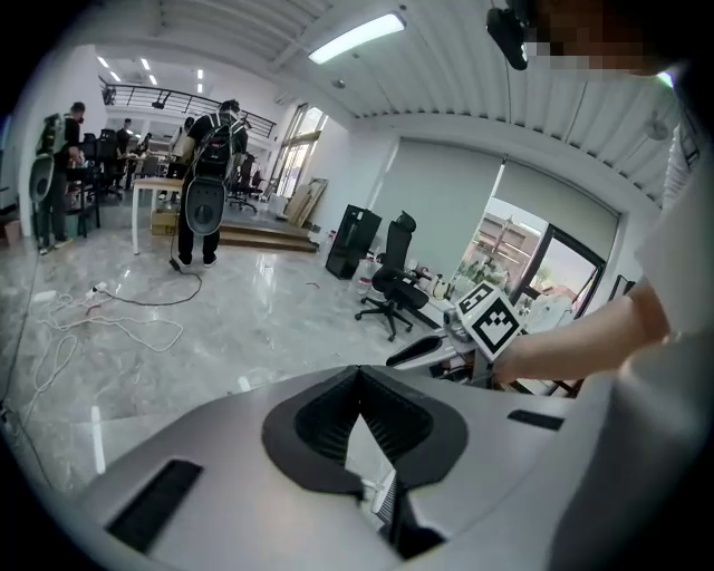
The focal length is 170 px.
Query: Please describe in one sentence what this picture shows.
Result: The picture shows a wide-angle view of a bright indoor workspace with a glossy grey floor, office chairs, several people in the background, and a gripper in the foreground beside a person's arm.
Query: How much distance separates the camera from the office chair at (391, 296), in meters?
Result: Around 1.66 m.
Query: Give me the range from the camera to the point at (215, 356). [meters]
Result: Around 0.75 m.
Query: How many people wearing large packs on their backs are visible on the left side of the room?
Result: There are two people wearing large packs on their backs.
